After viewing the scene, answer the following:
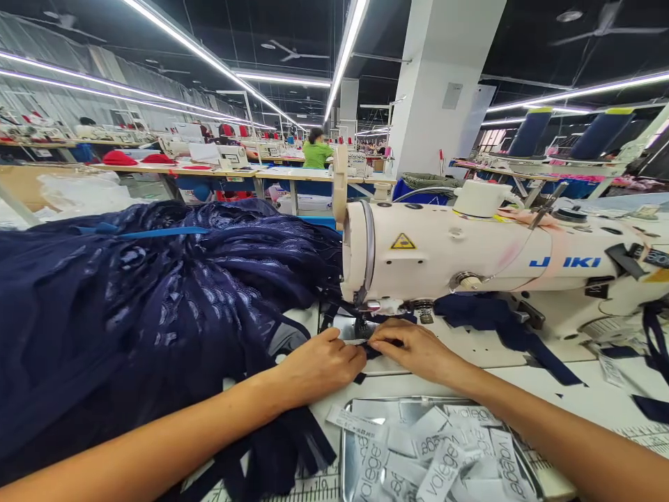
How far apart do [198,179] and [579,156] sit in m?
2.28

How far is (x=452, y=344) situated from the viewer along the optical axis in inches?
12.13

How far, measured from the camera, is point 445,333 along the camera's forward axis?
324 millimetres

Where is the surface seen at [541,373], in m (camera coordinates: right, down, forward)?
(0.270, 0.212, 0.260)

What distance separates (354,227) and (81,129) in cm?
714.0

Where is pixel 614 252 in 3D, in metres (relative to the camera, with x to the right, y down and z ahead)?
(0.253, 0.002, 0.174)

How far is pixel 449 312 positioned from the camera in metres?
0.34

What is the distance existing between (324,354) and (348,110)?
9.58m

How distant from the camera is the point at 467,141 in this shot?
2.38 meters

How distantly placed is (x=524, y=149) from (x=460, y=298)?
426 mm

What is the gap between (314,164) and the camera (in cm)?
274.1

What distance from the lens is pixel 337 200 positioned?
0.733 feet

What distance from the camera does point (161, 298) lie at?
0.24 metres

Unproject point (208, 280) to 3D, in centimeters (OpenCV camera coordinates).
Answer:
(-15.3, 4.8, 28.9)

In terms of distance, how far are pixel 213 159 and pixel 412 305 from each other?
2.13 metres

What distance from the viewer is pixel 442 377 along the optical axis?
0.20m

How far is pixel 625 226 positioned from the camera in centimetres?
19.3
